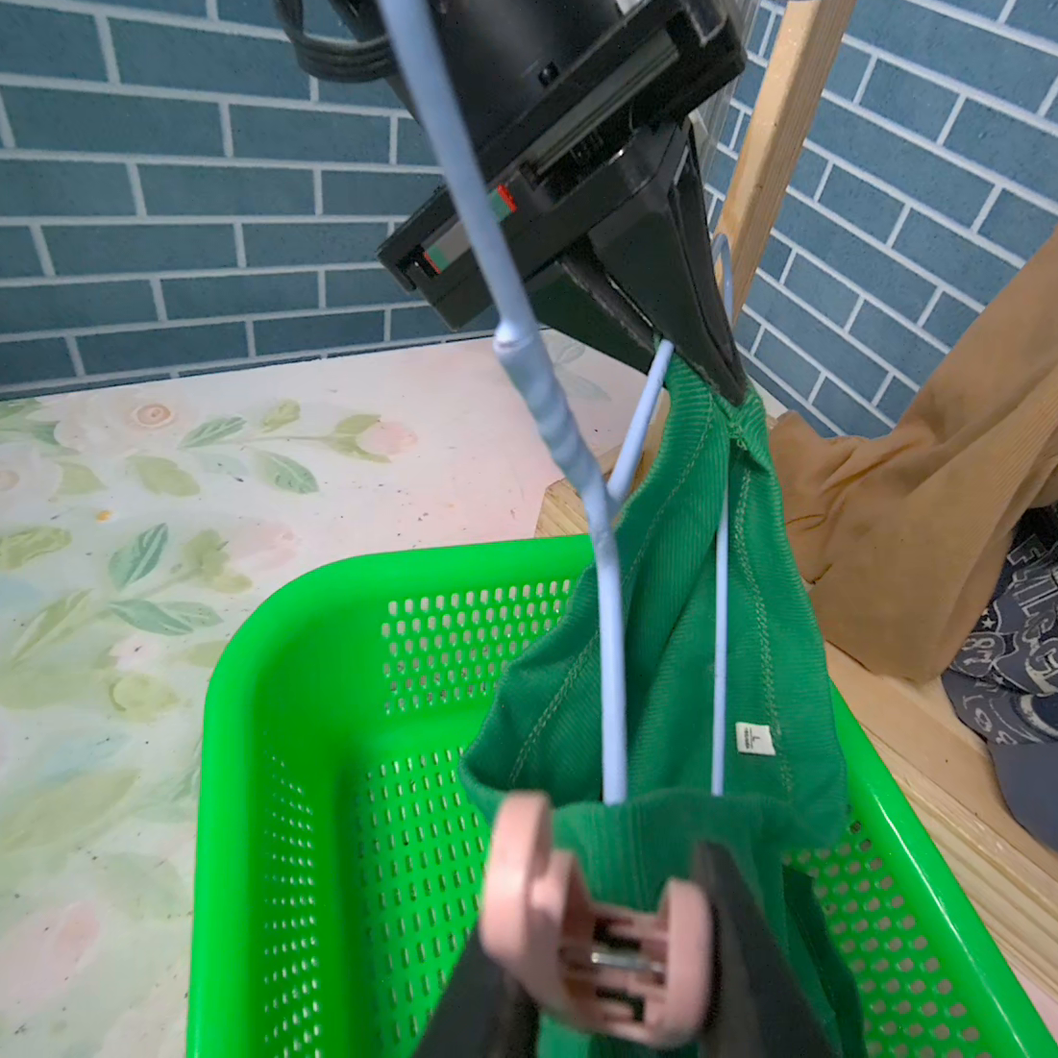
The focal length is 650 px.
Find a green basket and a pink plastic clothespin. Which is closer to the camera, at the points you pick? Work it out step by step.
Green basket: pixel (345, 835), depth ≈ 30.5 cm
Pink plastic clothespin: pixel (646, 975), depth ≈ 7.4 cm
Depths: 7.4 < 30.5
Closer to the camera: pink plastic clothespin
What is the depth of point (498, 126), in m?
0.155
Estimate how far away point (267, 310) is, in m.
0.576
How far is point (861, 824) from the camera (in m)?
0.282
